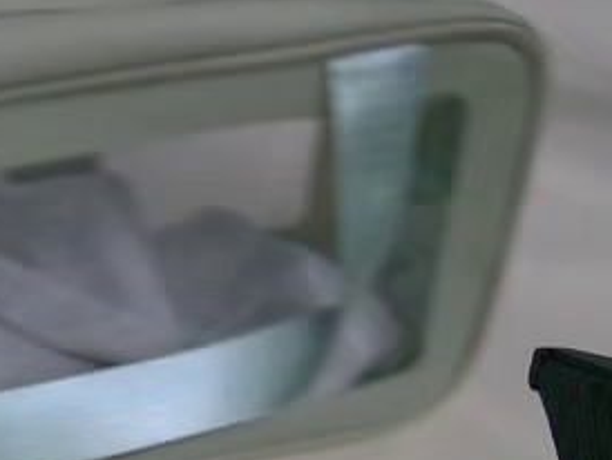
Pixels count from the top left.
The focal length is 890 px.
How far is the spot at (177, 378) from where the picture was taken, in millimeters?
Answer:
It's roughly 264 millimeters from the lens.
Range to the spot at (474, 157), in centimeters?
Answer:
Estimated at 25.6 centimeters.
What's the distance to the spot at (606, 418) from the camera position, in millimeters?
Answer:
That's 93 millimeters.
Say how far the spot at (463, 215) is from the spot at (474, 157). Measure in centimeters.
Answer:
It's about 2.0 centimeters.
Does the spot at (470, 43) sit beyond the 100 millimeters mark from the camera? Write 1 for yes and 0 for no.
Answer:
1
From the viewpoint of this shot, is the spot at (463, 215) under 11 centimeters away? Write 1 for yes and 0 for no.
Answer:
0
